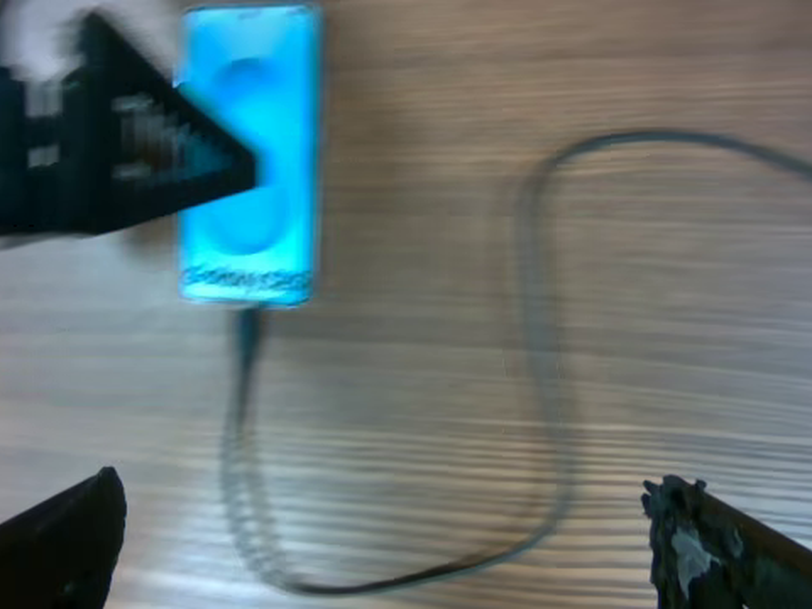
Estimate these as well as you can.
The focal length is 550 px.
What's the remaining forward stroke to the phone seen at (x=249, y=66)?
A: 49 millimeters B: 453 millimeters C: 103 millimeters D: 216 millimeters
D
How much lateral travel brings the tool tip in line with the phone seen at (x=249, y=66)?
A: 69 millimeters right B: 69 millimeters left
B
Up or down from the gripper's aim in the wrist cam: how far to the phone seen at (x=249, y=66)?
A: 65 millimeters up B: 65 millimeters down
A
